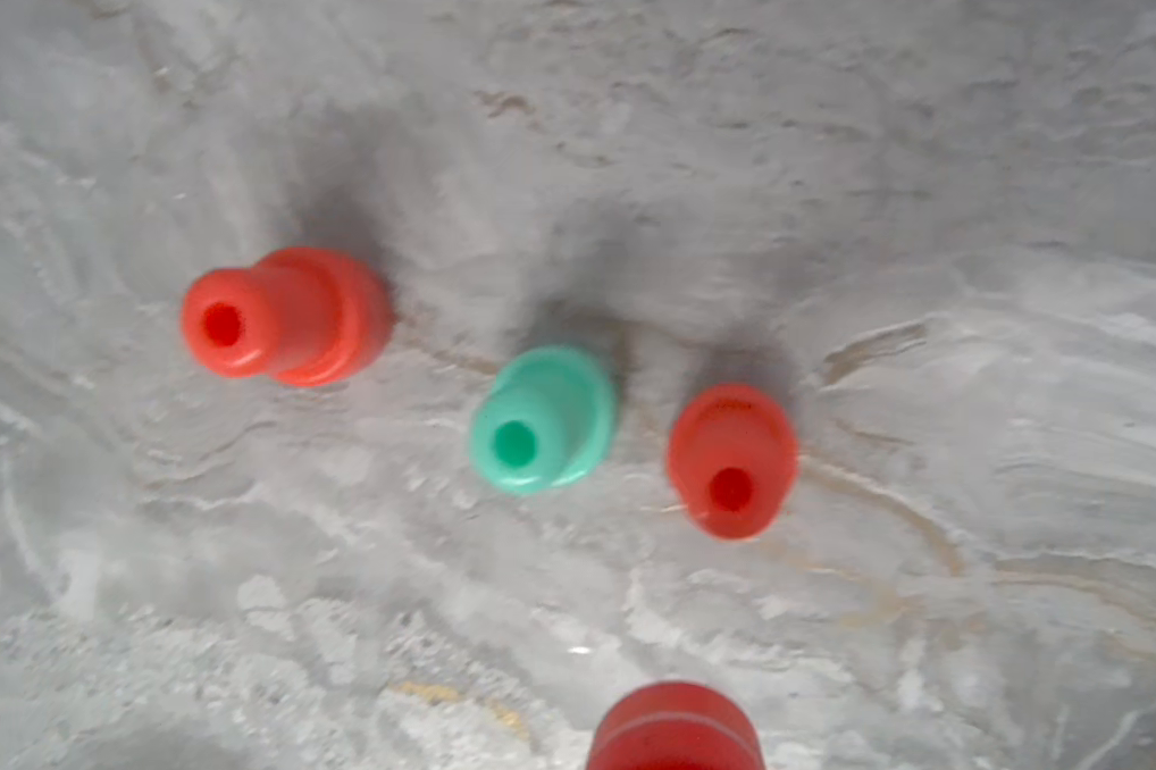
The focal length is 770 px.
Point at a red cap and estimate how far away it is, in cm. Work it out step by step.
Position in the image: (294, 318)
Edges: (191, 351), (385, 290)
Span in the image = √((385 − 191)² + (351 − 290)²) = 203 px
Physical span ≈ 3.9 cm
Depth = focal length × physical span ÷ span in the image = 770 × 3.9 ÷ 203 = 14.8 cm
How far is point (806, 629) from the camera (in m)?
0.172
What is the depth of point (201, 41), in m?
0.161
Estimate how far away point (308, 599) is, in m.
0.178
